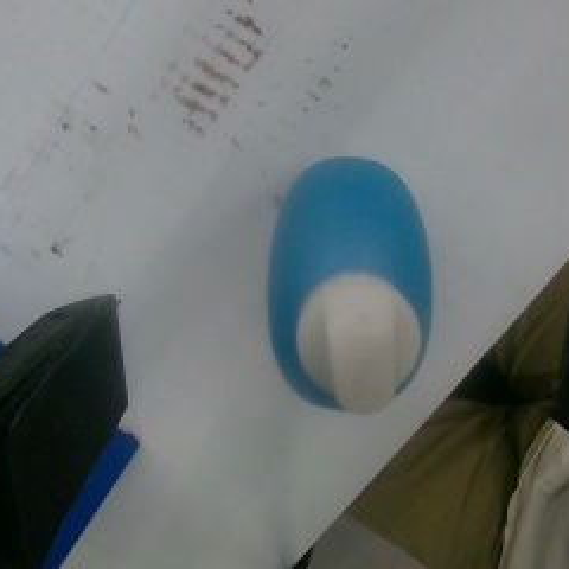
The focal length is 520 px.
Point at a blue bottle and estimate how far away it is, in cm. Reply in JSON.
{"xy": [352, 283], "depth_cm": 14.1}
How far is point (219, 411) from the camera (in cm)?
34.3
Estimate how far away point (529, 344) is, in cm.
47.8
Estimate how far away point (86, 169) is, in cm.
31.5
